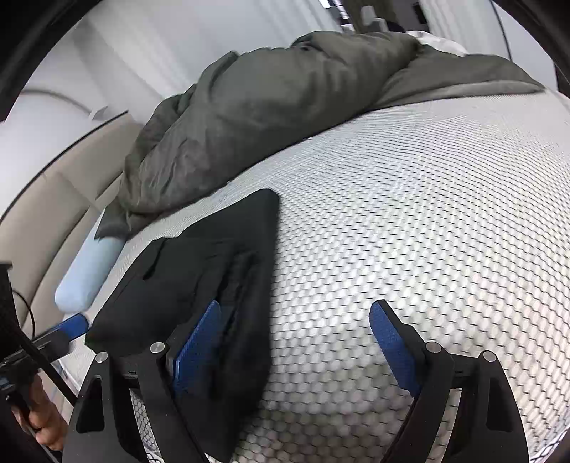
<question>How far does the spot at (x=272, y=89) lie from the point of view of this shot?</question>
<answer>~41.4 centimeters</answer>
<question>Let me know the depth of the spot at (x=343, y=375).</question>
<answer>~13.6 centimeters</answer>
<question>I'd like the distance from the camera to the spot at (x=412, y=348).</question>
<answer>~7.1 centimeters</answer>
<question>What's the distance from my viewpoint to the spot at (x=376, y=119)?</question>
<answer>~39.9 centimeters</answer>
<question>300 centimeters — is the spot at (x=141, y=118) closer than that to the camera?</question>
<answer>Yes</answer>
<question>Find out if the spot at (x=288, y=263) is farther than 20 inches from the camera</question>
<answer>No</answer>
